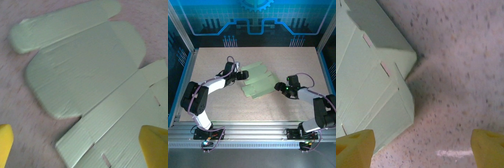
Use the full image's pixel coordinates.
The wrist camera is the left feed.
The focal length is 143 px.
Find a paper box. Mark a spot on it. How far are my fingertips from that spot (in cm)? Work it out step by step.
Where the fingertips would meet: pixel (75, 132), depth ≈ 9.3 cm
Paper box: pixel (80, 76), depth ≈ 19.9 cm
Forward = object depth - fingertip depth = 19.9 - 9.3 = 10.6 cm
Right of the fingertips ≈ 0.9 cm
Down from the fingertips ≈ -3.9 cm
Distance = sqrt(forward^2 + right^2 + down^2) = sqrt(10.6^2 + 0.9^2 + (-3.9)^2) = 11.3 cm
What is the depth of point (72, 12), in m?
0.22
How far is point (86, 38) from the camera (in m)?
0.22
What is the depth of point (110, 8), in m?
0.26
